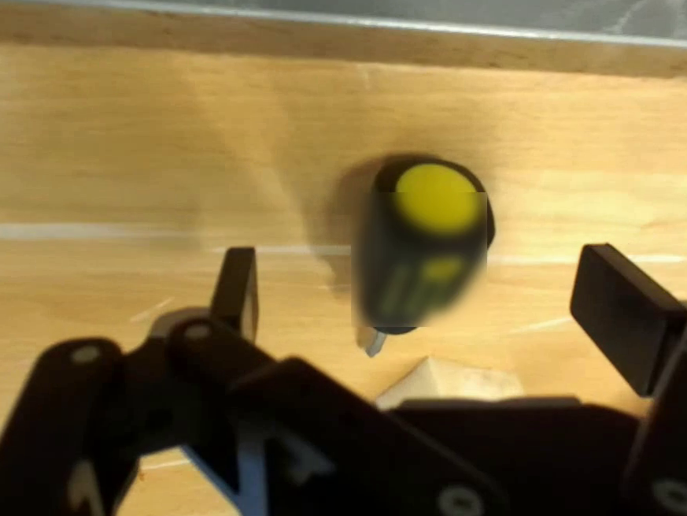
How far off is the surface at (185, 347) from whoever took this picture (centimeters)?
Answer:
10.7 centimeters
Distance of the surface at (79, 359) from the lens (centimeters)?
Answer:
10.2 centimeters
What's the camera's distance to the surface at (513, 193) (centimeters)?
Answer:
19.4 centimeters
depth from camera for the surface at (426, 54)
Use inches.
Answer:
6.2 inches
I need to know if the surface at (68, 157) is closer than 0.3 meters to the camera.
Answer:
yep
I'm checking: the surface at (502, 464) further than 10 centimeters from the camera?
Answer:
nope
